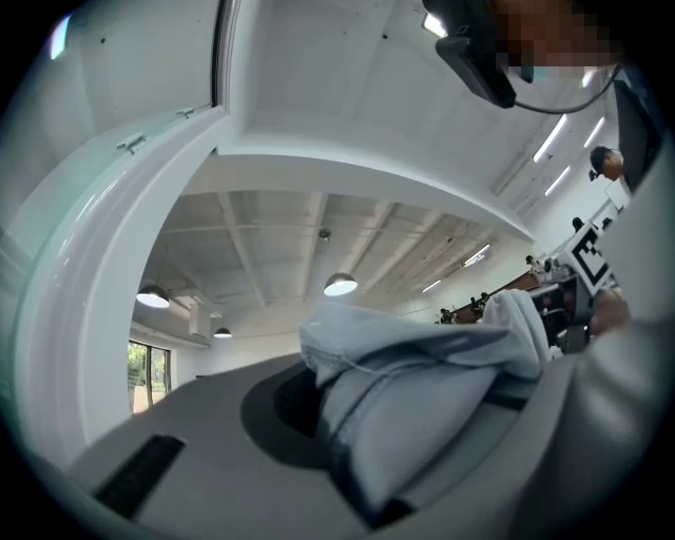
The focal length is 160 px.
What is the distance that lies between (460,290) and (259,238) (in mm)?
8112

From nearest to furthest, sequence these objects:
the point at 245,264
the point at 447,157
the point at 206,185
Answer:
the point at 206,185, the point at 447,157, the point at 245,264

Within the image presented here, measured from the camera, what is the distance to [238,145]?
2.199 feet

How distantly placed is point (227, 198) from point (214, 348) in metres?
5.301

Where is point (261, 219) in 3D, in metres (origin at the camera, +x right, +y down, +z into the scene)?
(-1.424, -0.928, 2.725)

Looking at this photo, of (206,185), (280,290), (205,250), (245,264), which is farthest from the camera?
(280,290)

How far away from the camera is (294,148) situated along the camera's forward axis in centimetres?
78.2

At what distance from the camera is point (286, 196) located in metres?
2.521

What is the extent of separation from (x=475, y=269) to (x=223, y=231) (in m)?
8.950

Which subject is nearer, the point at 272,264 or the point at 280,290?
the point at 272,264

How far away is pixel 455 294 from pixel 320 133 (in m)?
8.100

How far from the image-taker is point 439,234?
435.2 centimetres

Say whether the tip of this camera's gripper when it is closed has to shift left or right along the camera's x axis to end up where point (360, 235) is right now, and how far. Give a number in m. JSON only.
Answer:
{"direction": "right", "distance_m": 0.580}

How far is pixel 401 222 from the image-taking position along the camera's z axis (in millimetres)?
3959

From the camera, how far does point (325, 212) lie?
318.0 centimetres

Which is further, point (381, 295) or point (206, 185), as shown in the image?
point (381, 295)

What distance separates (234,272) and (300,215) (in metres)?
2.225

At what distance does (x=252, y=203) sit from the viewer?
7.836 ft

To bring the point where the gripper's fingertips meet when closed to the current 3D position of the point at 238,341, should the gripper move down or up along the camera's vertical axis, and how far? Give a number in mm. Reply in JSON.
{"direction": "down", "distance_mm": 2506}

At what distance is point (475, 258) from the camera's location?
569.8cm

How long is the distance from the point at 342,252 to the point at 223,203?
320.0 centimetres

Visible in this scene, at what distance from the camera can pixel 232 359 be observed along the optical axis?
176.98 inches

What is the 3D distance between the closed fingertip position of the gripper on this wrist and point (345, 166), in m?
0.947

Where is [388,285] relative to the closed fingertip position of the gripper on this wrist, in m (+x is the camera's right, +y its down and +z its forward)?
(2.270, 0.647, 6.789)

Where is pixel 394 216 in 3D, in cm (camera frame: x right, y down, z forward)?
(143.6, -133.0, 375.2)

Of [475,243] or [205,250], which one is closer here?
[205,250]

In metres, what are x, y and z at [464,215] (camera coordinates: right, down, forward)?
(1.412, -0.602, 1.447)
